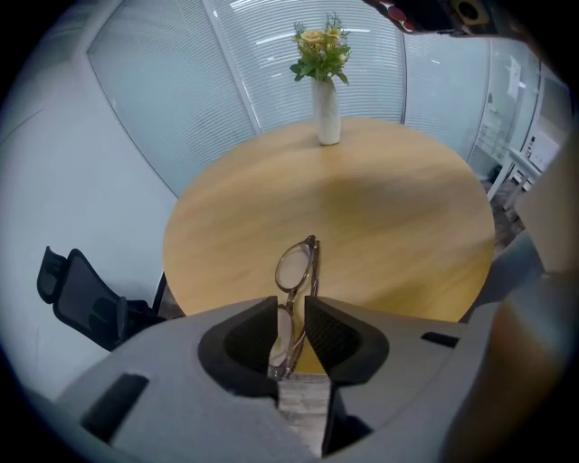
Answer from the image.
[request] From the camera, how far is the surface at x=196, y=200? Use a full sentence.
[reply] From the viewpoint of this photo, the surface at x=196, y=200 is 36.0cm away.
[request] Compute the depth of the vase at pixel x=326, y=114 in camera coordinates. Use a full sentence.
[reply] From where the picture was taken, the vase at pixel x=326, y=114 is about 29.2cm away.
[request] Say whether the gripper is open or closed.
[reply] The gripper is nearly closed, with only a narrow gap between its fingers.
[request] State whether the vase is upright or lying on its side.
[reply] The vase is upright.
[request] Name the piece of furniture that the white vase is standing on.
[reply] A round wooden table
[request] I wonder if the surface at x=347, y=223 is further away from the camera than the surface at x=207, y=132. Return a boolean.
[reply] False
